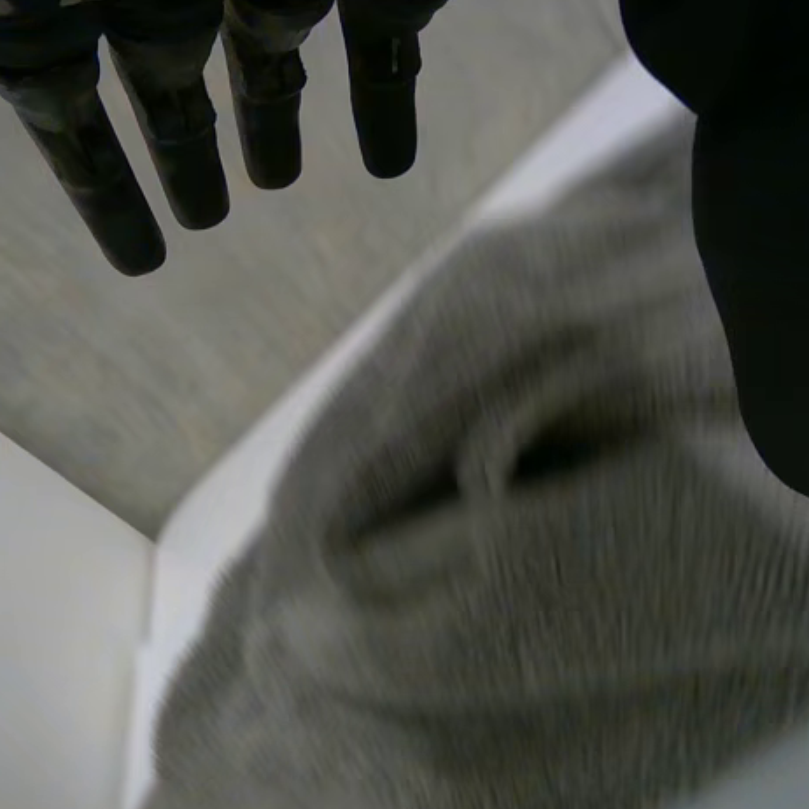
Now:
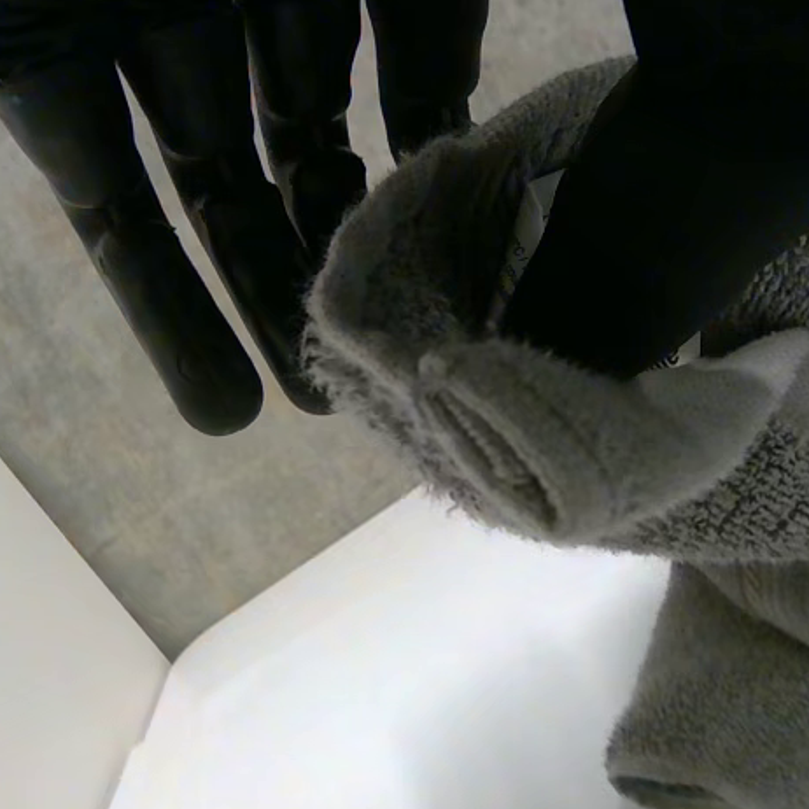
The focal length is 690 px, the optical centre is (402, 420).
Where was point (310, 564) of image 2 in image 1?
[307, 381]
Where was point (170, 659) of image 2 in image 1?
[152, 539]
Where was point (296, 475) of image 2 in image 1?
[264, 267]
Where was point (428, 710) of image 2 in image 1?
hidden
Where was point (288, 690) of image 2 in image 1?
hidden
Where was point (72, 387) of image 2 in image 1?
out of view
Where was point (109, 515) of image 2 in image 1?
[19, 367]
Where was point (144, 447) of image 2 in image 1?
[43, 260]
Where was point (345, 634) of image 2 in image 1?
hidden
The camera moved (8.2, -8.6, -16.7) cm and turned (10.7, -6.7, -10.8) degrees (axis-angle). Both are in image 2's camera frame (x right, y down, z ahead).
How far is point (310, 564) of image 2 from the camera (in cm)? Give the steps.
In image 1: (307, 381)
Lens distortion: small
Corrected for the turn = (307, 381) rotated by (-10.7, 6.7, 10.8) degrees = (385, 500)
Parallax in x = 385 - 310 = 75 px
Pixels from centre = 385 - 402 = -17 px
Depth = (focal length * move right - pixels from centre * move ahead) / parallax = (690 * 8.2 - (-17) * (-16.7)) / 75 = (5658 - 283.9) / 75 = 5374.1 / 75 = 71.7 cm
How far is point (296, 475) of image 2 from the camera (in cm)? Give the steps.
In image 1: (264, 267)
Lens distortion: small
Corrected for the turn = (264, 267) rotated by (-10.7, 6.7, 10.8) degrees = (366, 384)
Parallax in y = 384 - 475 = -91 px
Pixels from centre = 384 - 420 = -36 px
Depth = (focal length * move down - pixels from centre * move ahead) / parallax = (690 * (-8.6) - (-36) * (-16.7)) / (-91) = (-5934 - 601.2) / (-91) = -6535.2 / (-91) = 71.8 cm
